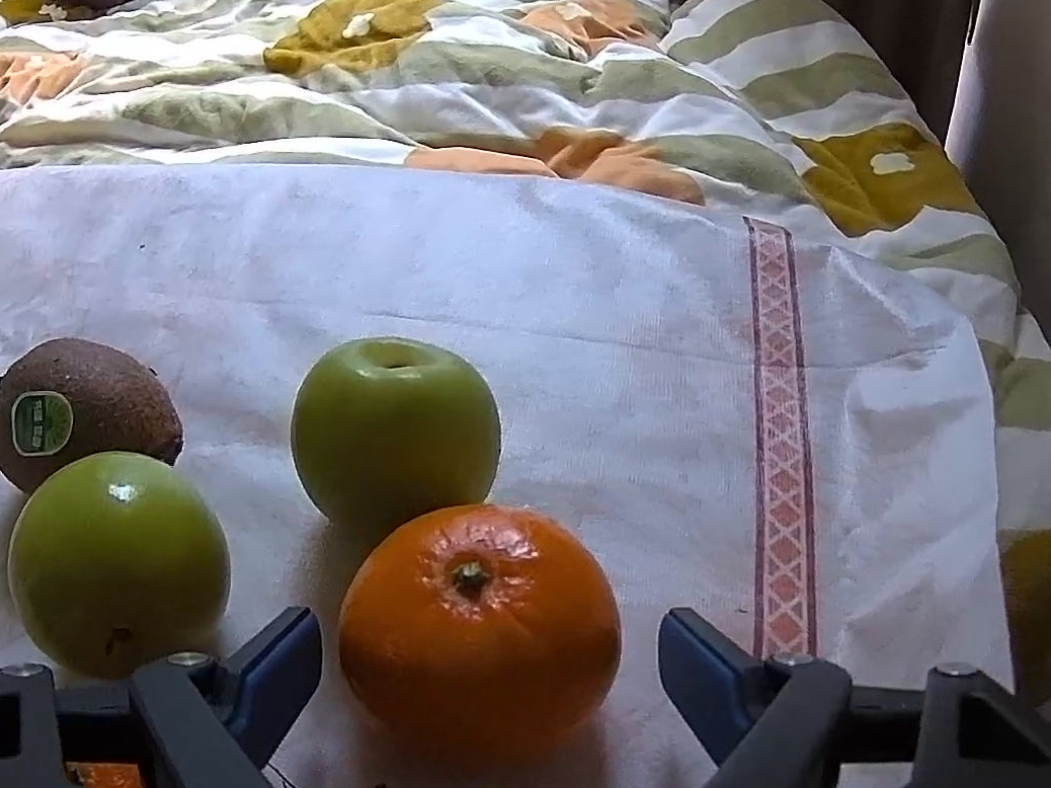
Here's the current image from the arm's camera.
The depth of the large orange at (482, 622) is 4.7 in.
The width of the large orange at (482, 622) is 1.9 in.
